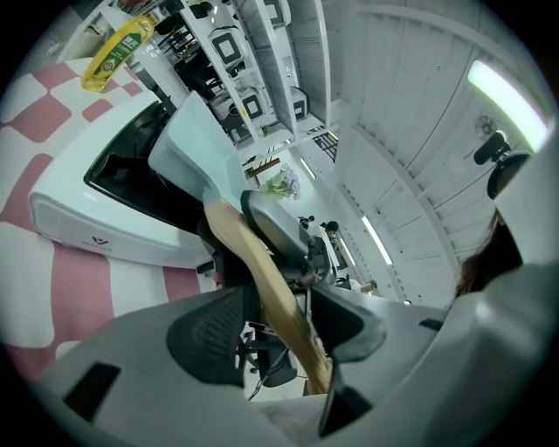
Prompt: What's the depth to pixel x=347, y=120? Roughly is fine. Say it as you would aloud.
Response: One hundred seventy-seven centimetres.

Prompt: Who's closer to the camera, pixel x=367, y=210 or pixel x=392, y=240?
Response: Pixel x=392, y=240.

Prompt: Checking: how far is pixel x=309, y=208 from my camera right now? Roughly is fine. Say it as you would aloud.
Response: Four hundred sixty-eight centimetres.

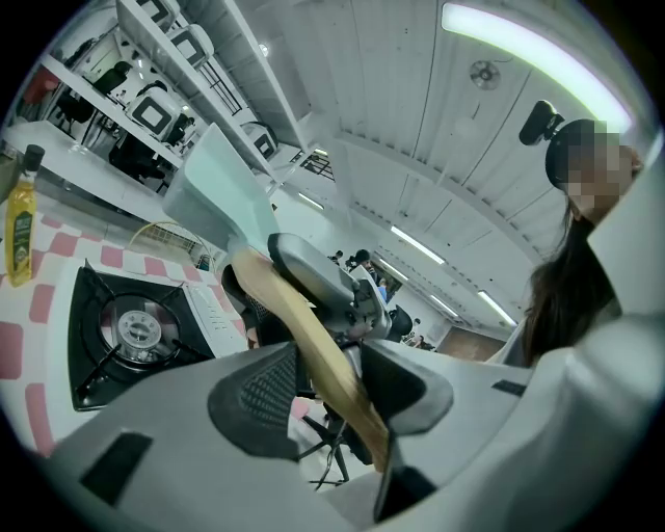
Prompt: What's the depth to pixel x=339, y=240? Roughly is fine. Say it as you would aloud.
Response: Four hundred fifty-seven centimetres.

Prompt: Who's closer to the camera, pixel x=457, y=312 or pixel x=297, y=270?
Response: Pixel x=297, y=270.

Prompt: Checking: how far is pixel x=289, y=201 from my camera right now? Roughly is fine. Say it as you would aloud.
Response: Four hundred eighty-nine centimetres.

